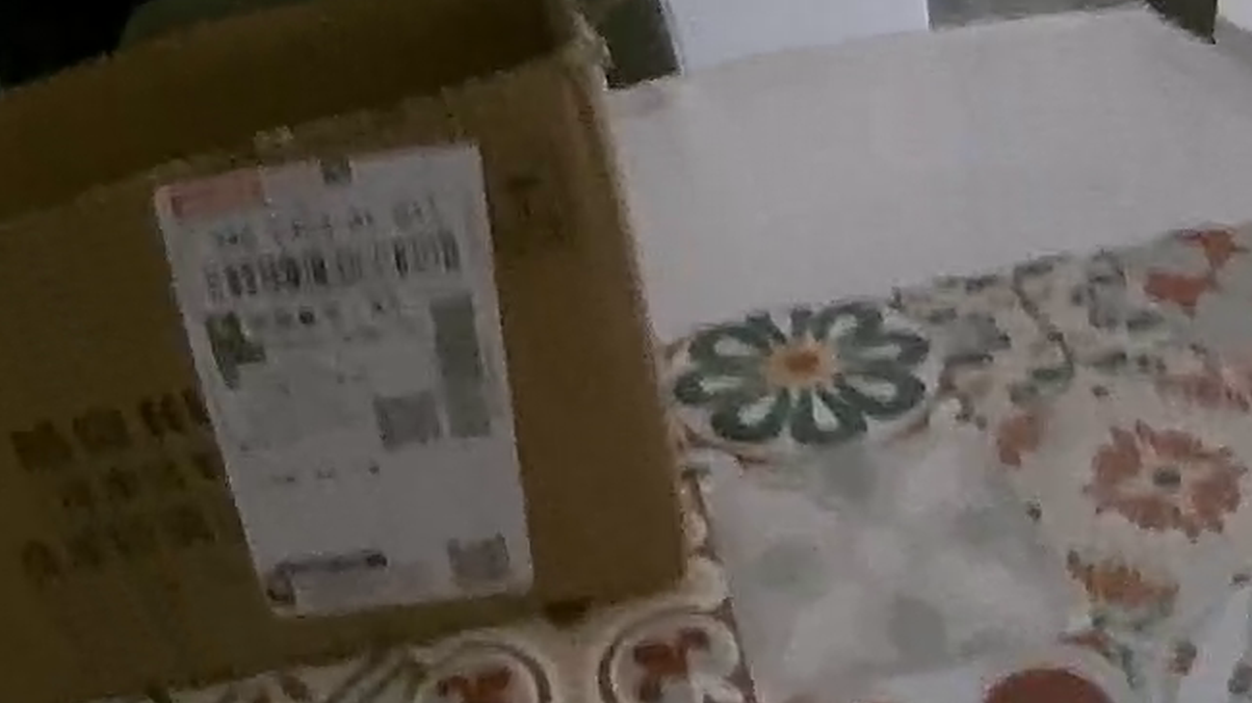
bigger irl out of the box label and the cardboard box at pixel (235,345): the cardboard box
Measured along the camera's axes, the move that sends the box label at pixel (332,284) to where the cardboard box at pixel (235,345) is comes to 1.0 inches left, 0.5 inches down and 0.2 inches forward.
